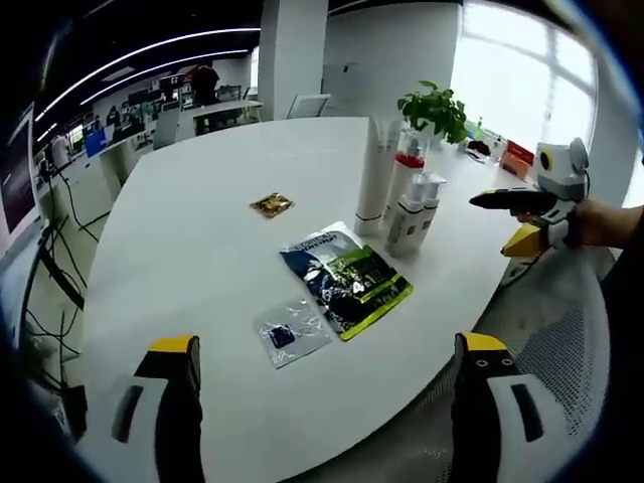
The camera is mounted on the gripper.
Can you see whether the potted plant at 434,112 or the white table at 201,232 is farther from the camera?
potted plant
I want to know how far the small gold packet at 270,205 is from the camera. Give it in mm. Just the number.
382
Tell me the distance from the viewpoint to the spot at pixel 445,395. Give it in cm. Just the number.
15.7
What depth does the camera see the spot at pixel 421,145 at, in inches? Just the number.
10.2
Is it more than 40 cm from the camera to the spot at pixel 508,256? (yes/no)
No
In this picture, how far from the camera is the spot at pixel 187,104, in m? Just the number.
2.993
